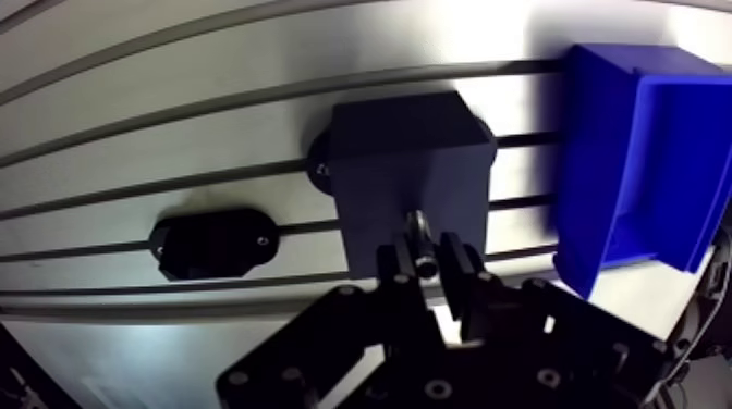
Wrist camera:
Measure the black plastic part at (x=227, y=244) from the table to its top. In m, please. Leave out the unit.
0.039
